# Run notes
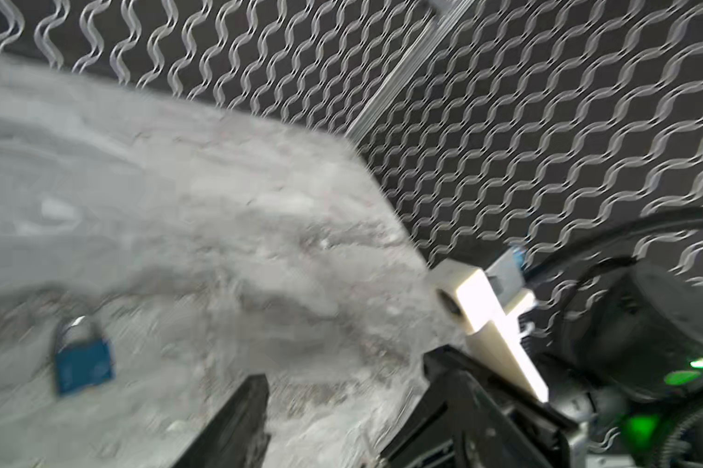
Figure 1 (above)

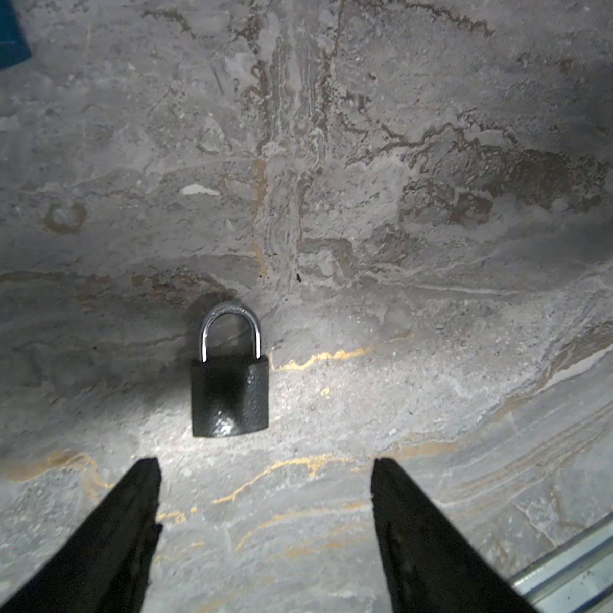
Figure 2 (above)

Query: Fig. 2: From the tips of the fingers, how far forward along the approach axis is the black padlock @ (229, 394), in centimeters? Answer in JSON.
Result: {"result_cm": 4.2}
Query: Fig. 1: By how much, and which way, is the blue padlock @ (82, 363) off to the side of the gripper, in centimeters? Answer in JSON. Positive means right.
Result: {"right_cm": -23.7}
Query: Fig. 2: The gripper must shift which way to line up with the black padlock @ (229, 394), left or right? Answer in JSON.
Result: {"result": "left"}
